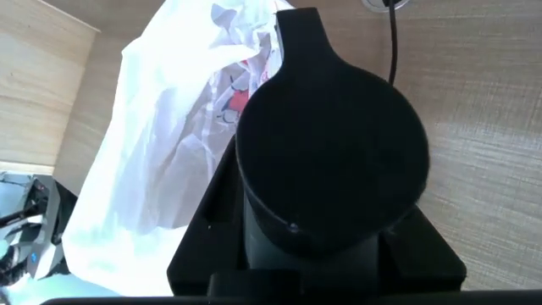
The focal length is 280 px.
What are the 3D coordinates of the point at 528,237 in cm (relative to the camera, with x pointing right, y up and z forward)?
(18.3, -6.0, 19.2)

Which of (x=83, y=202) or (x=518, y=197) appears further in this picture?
(x=83, y=202)

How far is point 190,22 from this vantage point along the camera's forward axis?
0.249 m

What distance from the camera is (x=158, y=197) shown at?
35.1cm

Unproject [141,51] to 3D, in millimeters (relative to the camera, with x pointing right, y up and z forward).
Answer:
(-122, 96, 257)

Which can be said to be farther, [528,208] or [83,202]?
[83,202]

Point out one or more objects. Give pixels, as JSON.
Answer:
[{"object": "white shopping bag", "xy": [161, 152]}]

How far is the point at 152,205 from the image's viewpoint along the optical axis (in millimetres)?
348

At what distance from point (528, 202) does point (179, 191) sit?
343 millimetres

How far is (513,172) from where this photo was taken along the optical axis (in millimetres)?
202

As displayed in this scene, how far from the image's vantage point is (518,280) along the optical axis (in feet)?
0.626

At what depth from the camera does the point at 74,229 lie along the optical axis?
301mm

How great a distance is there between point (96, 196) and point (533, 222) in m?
0.399

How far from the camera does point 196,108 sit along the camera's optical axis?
0.360 m

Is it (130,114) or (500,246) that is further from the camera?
(130,114)

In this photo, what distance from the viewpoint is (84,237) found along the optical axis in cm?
30.7

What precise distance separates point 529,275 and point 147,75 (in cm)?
35.7

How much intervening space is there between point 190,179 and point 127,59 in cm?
15.9
